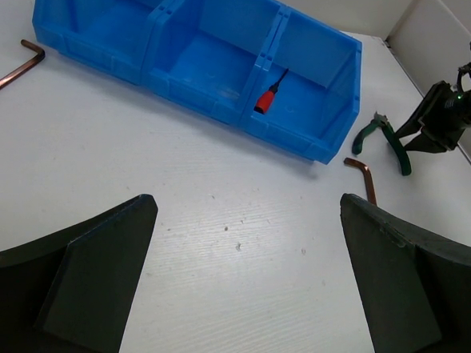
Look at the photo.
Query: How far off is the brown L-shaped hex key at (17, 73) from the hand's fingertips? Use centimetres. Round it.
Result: ~44 cm.
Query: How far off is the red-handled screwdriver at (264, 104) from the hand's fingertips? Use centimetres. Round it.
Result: ~39 cm.
